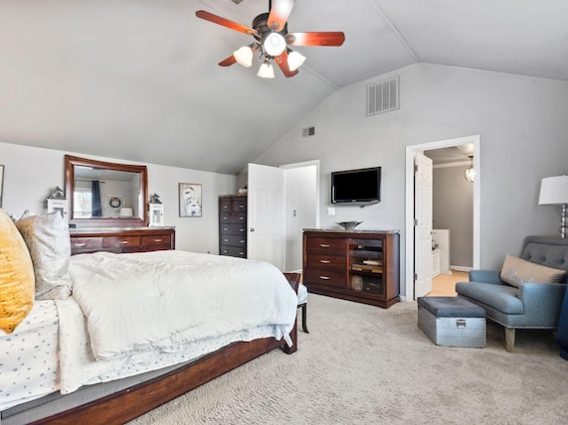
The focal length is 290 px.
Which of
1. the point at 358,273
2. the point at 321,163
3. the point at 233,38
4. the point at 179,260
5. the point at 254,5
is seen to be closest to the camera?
the point at 179,260

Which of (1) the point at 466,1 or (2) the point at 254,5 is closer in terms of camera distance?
(1) the point at 466,1

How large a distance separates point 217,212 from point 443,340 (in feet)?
14.7

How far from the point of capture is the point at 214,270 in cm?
193

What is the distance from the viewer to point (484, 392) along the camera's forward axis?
6.32 feet

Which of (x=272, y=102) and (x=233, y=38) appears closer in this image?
(x=233, y=38)

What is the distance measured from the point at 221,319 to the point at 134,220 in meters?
3.52

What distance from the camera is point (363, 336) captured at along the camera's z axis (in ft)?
9.24

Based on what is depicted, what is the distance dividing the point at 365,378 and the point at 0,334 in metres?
2.06

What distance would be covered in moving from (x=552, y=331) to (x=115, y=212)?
5405 mm

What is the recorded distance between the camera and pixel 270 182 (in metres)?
5.23

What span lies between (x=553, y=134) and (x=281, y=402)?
3.66 m

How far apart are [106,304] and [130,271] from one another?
1.52 feet

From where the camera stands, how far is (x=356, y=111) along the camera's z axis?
460 cm

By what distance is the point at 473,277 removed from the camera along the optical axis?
3.18 meters

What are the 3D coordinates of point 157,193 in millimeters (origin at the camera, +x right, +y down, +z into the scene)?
(-2206, -338, 4983)

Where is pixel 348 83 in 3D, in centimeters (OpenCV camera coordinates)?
(101, -203, 462)

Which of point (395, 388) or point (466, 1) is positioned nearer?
point (395, 388)

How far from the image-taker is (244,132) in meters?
5.09

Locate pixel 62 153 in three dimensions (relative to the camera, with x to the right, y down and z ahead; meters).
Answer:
(-3.11, -0.83, 3.96)

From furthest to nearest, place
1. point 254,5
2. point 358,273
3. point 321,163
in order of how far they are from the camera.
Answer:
point 321,163
point 358,273
point 254,5

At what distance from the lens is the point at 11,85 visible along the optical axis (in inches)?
116

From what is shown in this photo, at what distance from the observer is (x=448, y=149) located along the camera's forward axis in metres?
5.41
